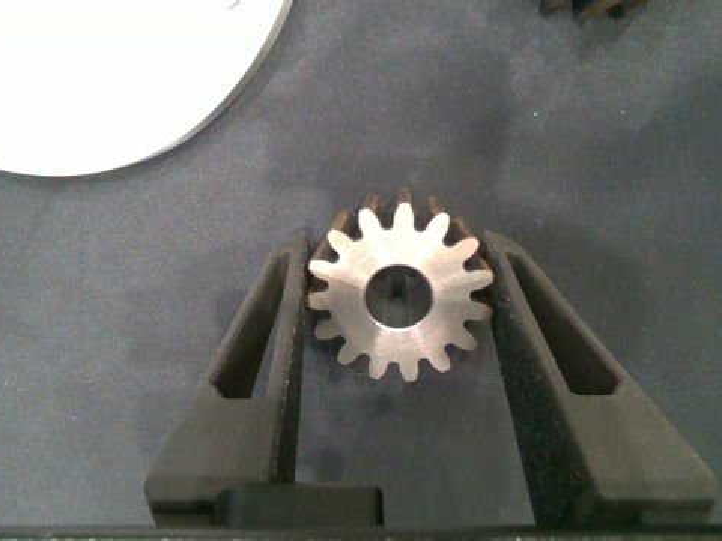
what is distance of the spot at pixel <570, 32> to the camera approximately 11.3 cm
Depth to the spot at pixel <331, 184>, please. approximately 12.7 cm
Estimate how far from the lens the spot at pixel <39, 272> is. approximately 14.2 cm
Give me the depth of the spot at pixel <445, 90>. approximately 11.8 cm
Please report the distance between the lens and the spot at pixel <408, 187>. approximately 12.5 cm
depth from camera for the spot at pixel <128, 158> approximately 12.4 cm
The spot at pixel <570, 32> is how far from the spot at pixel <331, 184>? approximately 6.6 cm
